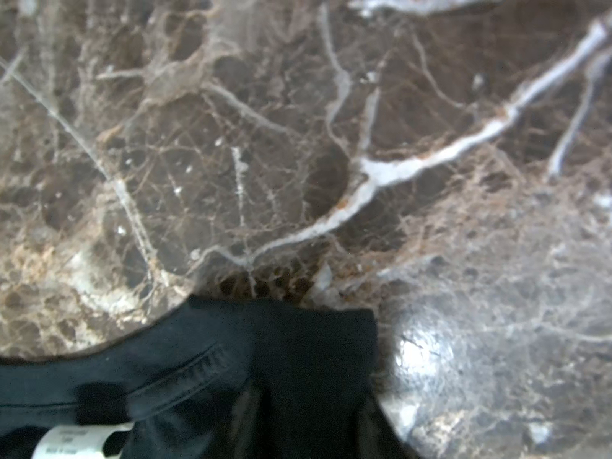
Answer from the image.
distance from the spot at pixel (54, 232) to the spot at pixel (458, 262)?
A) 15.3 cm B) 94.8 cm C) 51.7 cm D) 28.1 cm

A) 15.3 cm

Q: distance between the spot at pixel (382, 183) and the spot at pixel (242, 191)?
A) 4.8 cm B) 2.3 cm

A) 4.8 cm

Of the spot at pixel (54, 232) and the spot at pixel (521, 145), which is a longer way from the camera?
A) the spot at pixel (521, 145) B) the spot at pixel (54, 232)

B) the spot at pixel (54, 232)

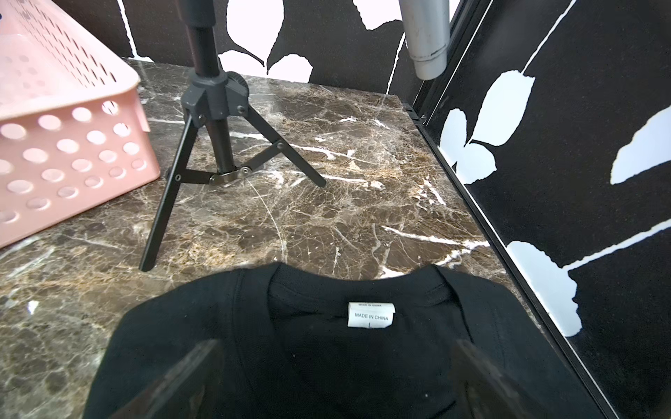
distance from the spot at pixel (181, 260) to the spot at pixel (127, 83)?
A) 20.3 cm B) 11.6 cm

B) 11.6 cm

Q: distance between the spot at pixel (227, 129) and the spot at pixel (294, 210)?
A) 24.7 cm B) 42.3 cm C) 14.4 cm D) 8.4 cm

D) 8.4 cm

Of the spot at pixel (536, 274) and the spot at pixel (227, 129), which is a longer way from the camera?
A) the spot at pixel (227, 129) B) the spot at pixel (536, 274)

B) the spot at pixel (536, 274)

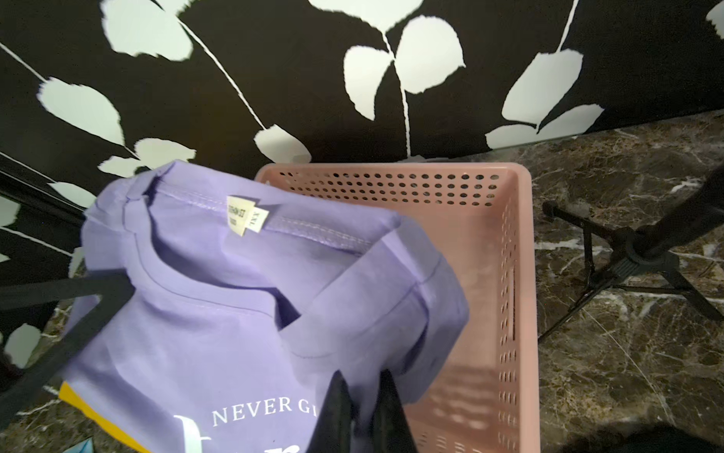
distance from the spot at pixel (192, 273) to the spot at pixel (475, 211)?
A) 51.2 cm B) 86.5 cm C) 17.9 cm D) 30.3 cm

D) 30.3 cm

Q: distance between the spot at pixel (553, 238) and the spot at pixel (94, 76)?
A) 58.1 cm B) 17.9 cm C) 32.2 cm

A) 58.1 cm

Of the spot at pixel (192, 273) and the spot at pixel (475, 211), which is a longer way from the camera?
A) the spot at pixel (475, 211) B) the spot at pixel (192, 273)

A) the spot at pixel (475, 211)

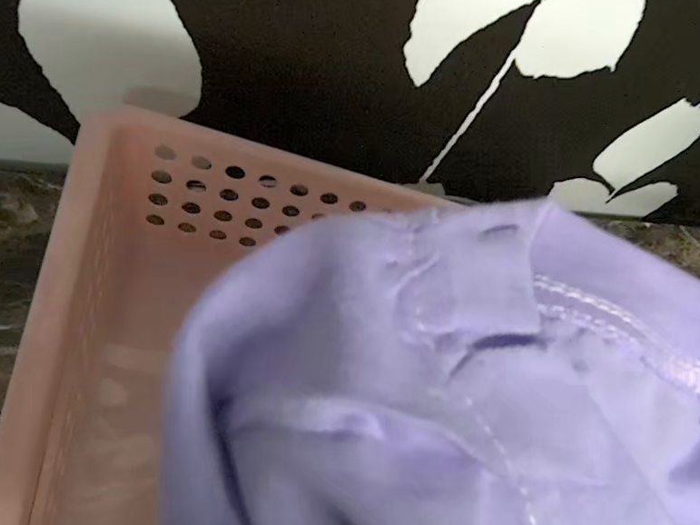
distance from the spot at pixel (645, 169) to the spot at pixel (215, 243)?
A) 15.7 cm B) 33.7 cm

B) 33.7 cm

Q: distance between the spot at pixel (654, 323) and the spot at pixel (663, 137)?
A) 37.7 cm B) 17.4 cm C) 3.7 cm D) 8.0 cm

A) 37.7 cm

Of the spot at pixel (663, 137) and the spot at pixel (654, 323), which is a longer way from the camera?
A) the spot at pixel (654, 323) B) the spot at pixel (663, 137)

B) the spot at pixel (663, 137)

